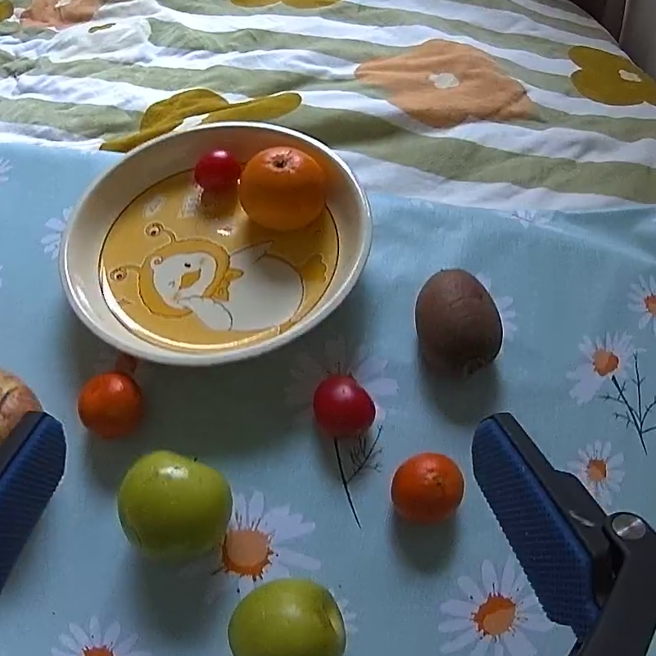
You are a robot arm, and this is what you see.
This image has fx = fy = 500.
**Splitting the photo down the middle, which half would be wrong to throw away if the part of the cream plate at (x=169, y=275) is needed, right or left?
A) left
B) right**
A

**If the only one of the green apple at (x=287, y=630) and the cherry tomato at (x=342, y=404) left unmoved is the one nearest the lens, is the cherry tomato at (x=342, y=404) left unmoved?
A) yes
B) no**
B

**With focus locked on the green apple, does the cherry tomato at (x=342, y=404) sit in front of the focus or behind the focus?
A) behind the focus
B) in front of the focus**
A

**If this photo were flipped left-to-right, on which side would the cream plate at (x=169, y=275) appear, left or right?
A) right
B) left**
A

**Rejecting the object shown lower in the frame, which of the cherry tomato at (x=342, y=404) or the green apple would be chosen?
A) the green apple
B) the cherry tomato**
B

